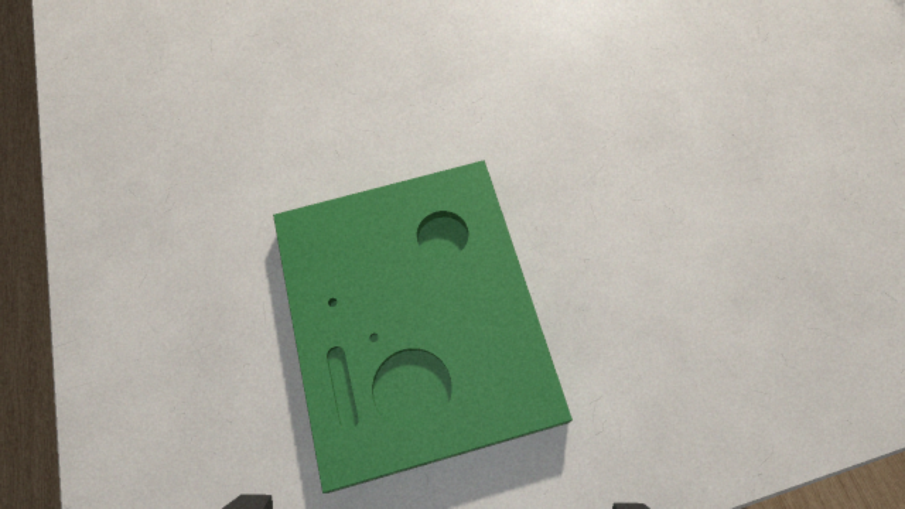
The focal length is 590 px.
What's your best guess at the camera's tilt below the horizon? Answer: Roughly 69°.
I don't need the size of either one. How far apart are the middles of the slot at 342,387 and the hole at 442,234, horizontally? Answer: Roughly 10cm.
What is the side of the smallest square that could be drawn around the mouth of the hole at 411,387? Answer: Roughly 4cm.
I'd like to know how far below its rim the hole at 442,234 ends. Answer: Roughly 1cm.
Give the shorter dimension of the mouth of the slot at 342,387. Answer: Roughly 1cm.
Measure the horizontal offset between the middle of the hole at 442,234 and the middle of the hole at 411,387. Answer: Roughly 9cm.
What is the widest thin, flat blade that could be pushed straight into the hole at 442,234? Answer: Roughly 3cm.
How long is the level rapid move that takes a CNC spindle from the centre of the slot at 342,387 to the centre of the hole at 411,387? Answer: Roughly 4cm.
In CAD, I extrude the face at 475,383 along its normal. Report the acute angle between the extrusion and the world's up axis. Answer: Roughly 0°.
